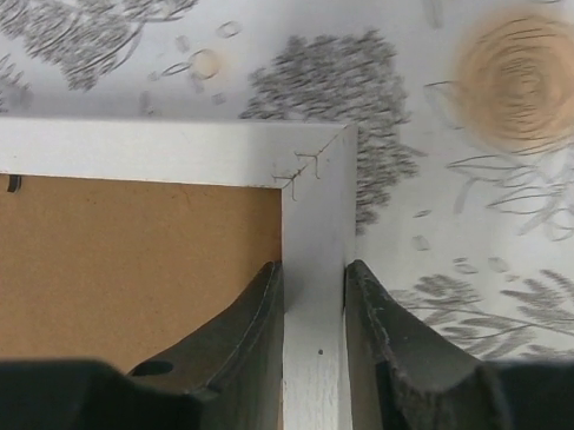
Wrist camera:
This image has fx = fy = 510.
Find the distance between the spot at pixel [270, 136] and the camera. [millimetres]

139 mm

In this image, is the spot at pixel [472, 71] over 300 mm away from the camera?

No

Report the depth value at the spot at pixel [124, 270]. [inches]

6.8 in

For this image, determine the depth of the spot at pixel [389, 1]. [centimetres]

14.7 cm

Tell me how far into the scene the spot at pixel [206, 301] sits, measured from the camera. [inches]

6.6 in

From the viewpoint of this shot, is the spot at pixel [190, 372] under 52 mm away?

No

